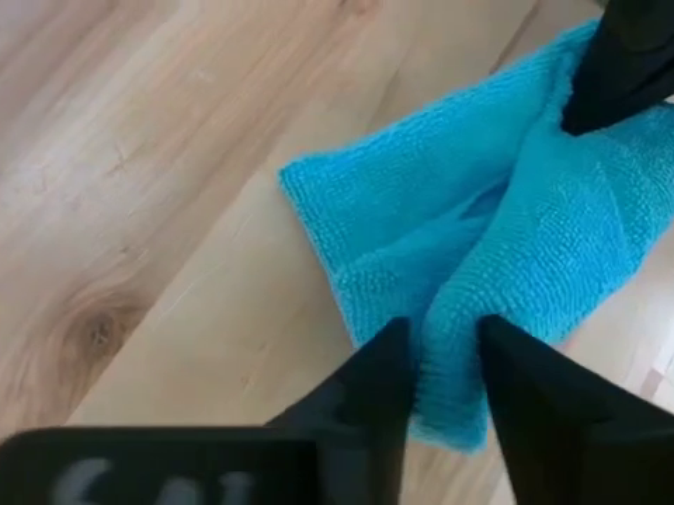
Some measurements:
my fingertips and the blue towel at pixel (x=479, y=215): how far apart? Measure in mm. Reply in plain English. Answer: The Euclidean distance from the gripper fingertips to the blue towel is 49 mm.
